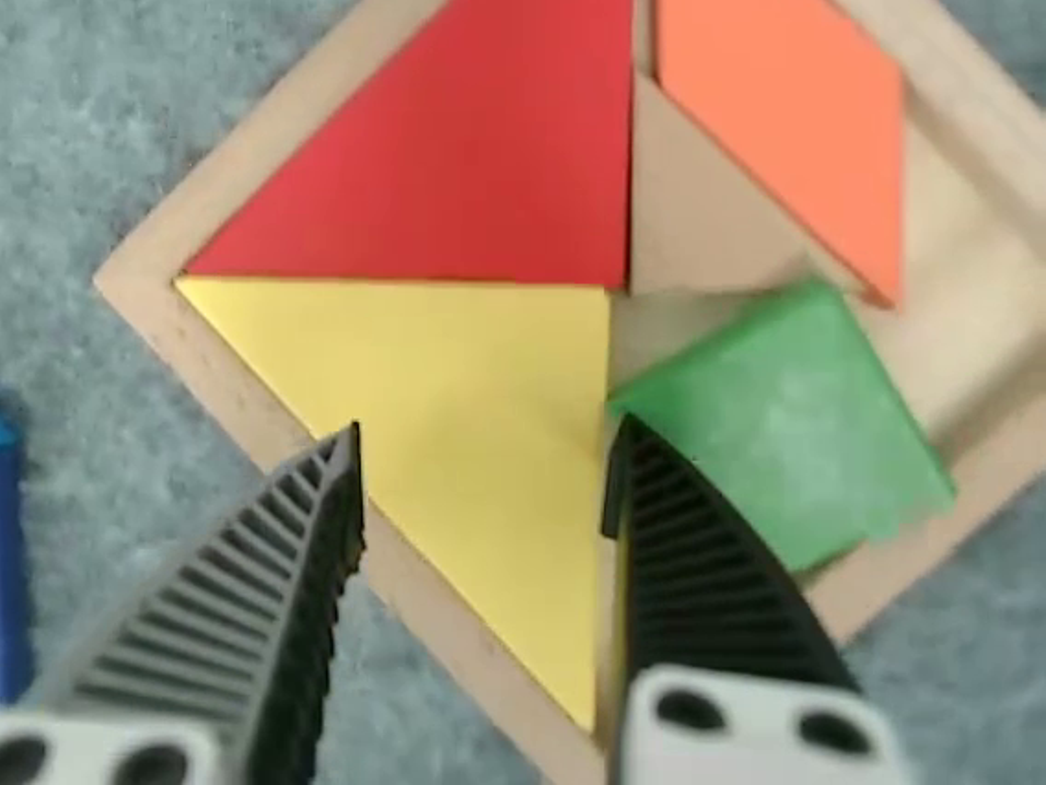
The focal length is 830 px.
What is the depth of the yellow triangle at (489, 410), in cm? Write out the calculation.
Real size ≈ 4.9 cm
Edges: (378, 511), (608, 304)
Size in pixels = √((608 − 378)² + (511 − 304)²) = 309 px
Depth = focal length × real size / size in pixels = 830 × 4.9 / 309 = 13.2 cm
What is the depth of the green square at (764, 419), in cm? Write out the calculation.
Real size ≈ 3.8 cm
Edges: (711, 332), (846, 552)
Size in pixels = √((846 − 711)² + (552 − 332)²) = 258 px
Depth = focal length × real size / size in pixels = 830 × 3.8 / 258 = 12.2 cm
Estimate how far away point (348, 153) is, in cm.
13.1
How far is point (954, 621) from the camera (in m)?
0.13
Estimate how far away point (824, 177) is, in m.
0.12
